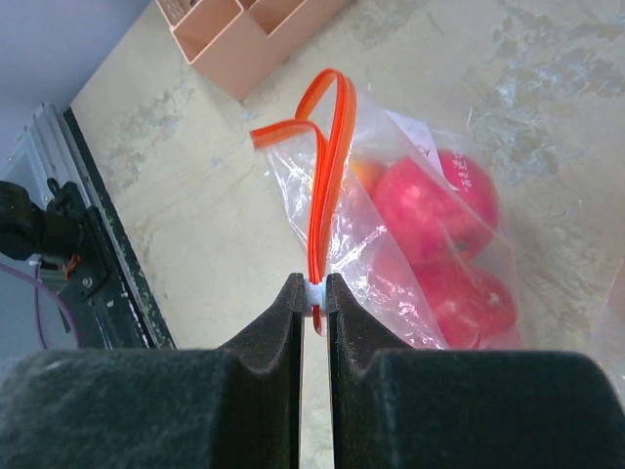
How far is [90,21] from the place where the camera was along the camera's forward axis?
0.630 meters

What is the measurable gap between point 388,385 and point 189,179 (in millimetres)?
523

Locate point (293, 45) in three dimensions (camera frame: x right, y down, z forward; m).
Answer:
(-0.031, -0.236, 0.463)

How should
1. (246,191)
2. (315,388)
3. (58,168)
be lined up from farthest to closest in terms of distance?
(58,168) > (246,191) > (315,388)

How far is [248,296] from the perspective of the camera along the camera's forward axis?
17.42 inches

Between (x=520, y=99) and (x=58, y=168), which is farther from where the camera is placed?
(x=58, y=168)

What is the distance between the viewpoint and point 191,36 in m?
0.446

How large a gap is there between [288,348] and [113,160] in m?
0.622

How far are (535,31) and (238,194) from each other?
352 millimetres

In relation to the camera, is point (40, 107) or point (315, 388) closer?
point (315, 388)

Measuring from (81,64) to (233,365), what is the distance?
83.0 centimetres

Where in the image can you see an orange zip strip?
(327, 166)

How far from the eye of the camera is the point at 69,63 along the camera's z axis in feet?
2.180

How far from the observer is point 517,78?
1.155ft

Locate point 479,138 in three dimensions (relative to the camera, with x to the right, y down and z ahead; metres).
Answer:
(0.151, -0.095, 0.358)

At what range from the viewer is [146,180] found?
21.76 inches

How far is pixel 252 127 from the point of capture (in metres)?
0.481

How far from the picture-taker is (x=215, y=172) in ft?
1.627
